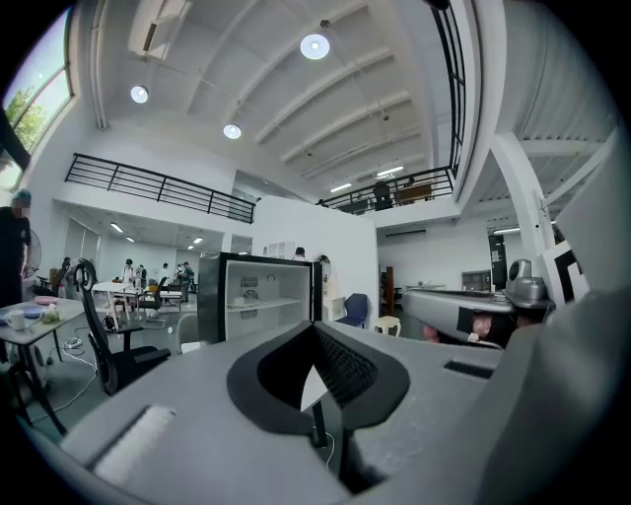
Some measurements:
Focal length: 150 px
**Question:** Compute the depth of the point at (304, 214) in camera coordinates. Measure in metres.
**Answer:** 3.22 metres

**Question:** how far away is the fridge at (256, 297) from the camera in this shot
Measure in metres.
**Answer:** 0.67 metres

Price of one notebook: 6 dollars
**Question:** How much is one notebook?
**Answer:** One notebook costs 6 dollars.

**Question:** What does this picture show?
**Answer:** A fisheye view of a large white workshop-like room, with a dark gripper in the foreground and an open, fridge-like cabinet beyond it.

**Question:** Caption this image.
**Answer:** A gripper's fisheye view of a bright, open workspace.

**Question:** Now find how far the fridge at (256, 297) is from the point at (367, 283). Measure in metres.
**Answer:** 2.02 metres

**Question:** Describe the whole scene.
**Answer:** A wide-angle camera looks over a grey gripper into a bright, high-ceilinged room with white walls and black balcony railings. An open, fridge-like cabinet with a white interior stands near the middle, with a black office chair and a cluttered table to the left. Several people are in the room, some of them around tables in the background.

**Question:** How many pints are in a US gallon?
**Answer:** Eight pints

